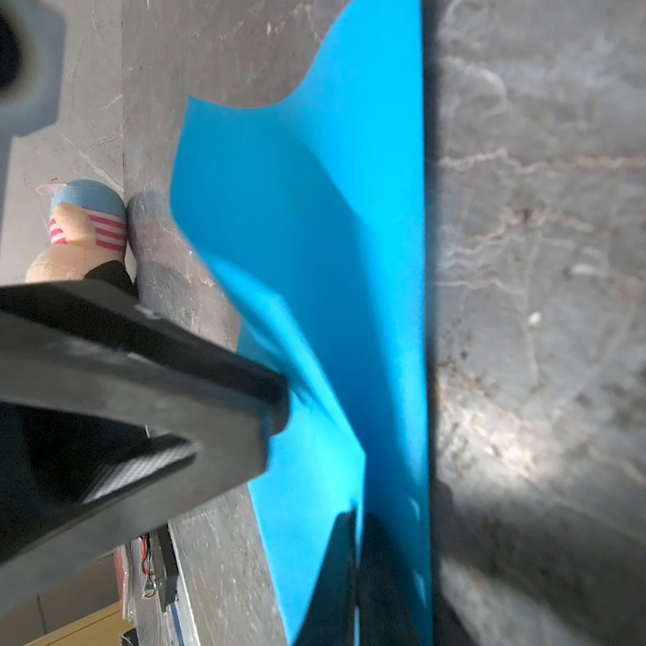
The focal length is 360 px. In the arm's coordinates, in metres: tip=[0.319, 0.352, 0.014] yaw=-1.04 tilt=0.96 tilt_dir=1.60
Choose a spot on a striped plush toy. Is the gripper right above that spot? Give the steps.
Striped plush toy: pixel (86, 220)
Where the gripper would land: (371, 523)
Error right in the image ≈ -0.406 m
Error up in the image ≈ 0.134 m
Image right, in the arm's axes = (cos(yaw), sin(yaw)) = (cos(-1.04), sin(-1.04)) = (0.506, -0.862)
Image up, in the arm's axes = (-sin(yaw), cos(yaw)) = (0.862, 0.506)
Move = error right · image right + error up · image up = -0.406 · (0.506, -0.862) + 0.134 · (0.862, 0.506) = (-0.090, 0.418) m
New position = tip + move = (0.319, 0.352) + (-0.090, 0.418) = (0.229, 0.770) m
Distance to move = √((-0.090)² + 0.418²) = 0.428 m
Lined up (within 0.02 m)? 0.428 ≥ 0.02, so no
